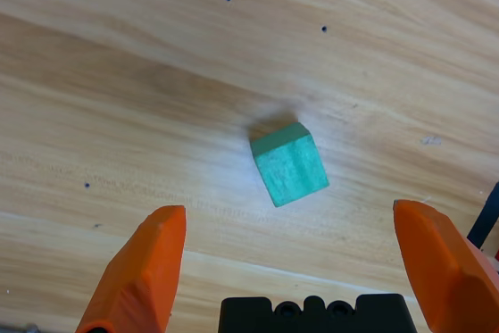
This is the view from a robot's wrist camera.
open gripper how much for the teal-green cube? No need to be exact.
About 4cm, judging by the image.
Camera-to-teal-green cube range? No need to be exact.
Depth: 23cm.
